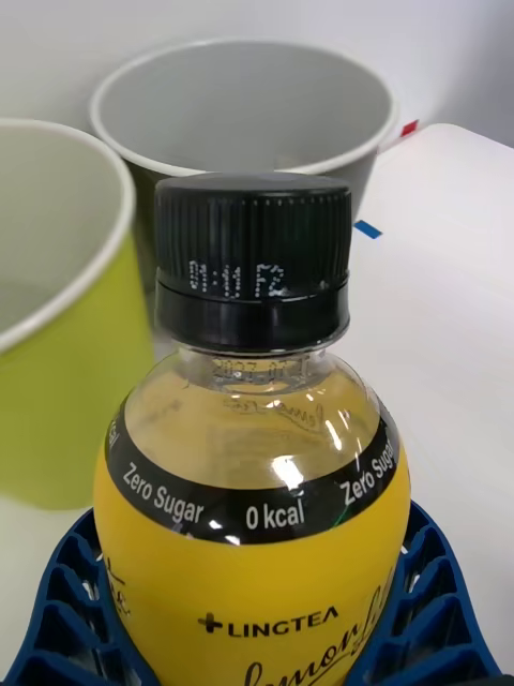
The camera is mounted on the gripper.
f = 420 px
Input: Give me the range from the camera to the spot at pixel <431, 414>. Tell me briefly.
Output: 15.7 inches.
Input: How far does the camera sit from the gray bin near <246, 107>? Tell me briefly.
Output: 14.7 inches, roughly.
Input: Distance of the spot at pixel <295, 61> from the lens? Tell me briefly.
Output: Estimated at 13.6 inches.
Input: What depth does the camera see the light green bin near <64, 407> at? Tell me briefly.
Output: 8.9 inches.
Input: Let me know the depth of the spot at pixel <89, 351>. Tell me briefly.
Output: Estimated at 8.4 inches.
Input: From this vantage point, how far off is the spot at pixel <466, 527>? Answer in a sentence.
Output: It's 13.1 inches away.
